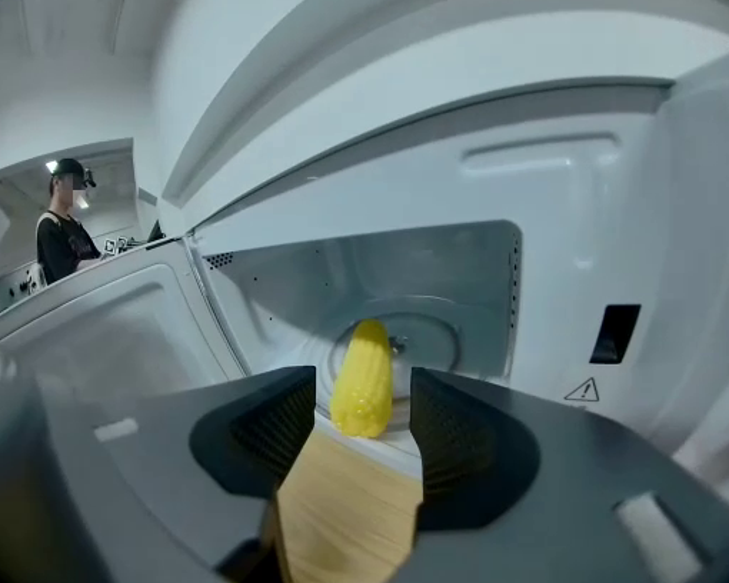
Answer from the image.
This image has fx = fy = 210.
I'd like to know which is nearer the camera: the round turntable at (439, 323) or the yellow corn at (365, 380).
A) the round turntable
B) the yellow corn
B

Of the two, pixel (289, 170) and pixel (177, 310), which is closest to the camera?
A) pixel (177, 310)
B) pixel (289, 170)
B

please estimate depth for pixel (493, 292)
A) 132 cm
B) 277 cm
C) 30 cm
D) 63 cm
C

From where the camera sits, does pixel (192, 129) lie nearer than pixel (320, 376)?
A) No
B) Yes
A

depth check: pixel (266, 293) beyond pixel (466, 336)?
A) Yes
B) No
A

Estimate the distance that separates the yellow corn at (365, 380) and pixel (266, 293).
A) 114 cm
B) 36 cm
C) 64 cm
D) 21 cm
D

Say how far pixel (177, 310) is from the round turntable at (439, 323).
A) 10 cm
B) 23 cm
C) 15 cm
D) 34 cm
D

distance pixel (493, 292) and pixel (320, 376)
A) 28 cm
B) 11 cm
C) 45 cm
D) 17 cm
A

